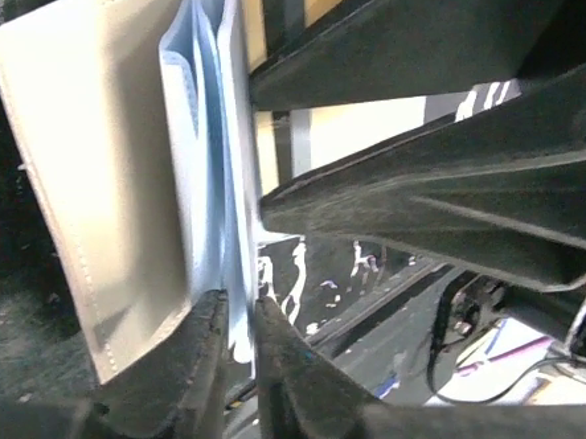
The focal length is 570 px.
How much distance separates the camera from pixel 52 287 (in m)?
0.156

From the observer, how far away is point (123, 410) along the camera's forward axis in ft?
0.236

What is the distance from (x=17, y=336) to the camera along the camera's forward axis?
0.154m

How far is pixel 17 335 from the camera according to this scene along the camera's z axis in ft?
0.503

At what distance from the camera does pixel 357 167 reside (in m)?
0.128

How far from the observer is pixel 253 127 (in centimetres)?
16.3

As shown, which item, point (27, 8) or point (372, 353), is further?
point (372, 353)

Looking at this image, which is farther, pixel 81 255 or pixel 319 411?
pixel 81 255

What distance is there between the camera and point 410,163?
0.395ft

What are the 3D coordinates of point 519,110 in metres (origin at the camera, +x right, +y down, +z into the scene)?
(0.041, -0.020, 0.109)

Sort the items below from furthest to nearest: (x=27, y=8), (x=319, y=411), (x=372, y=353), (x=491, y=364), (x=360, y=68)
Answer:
(x=491, y=364) > (x=372, y=353) > (x=360, y=68) > (x=27, y=8) > (x=319, y=411)

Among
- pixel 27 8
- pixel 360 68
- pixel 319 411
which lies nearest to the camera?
pixel 319 411

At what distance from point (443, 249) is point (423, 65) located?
5.0 cm

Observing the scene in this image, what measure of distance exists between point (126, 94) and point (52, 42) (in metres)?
0.020

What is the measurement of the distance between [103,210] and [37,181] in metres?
0.017

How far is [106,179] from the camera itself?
133mm

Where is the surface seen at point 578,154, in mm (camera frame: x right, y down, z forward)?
(49, -11, 102)

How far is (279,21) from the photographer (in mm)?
159

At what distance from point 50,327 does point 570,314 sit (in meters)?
0.369

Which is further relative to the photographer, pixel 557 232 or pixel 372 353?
pixel 372 353

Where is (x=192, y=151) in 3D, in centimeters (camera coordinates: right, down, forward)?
(-2.2, -1.5, 12.5)

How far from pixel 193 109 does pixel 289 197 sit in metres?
0.031

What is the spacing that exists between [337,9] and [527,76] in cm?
5.9
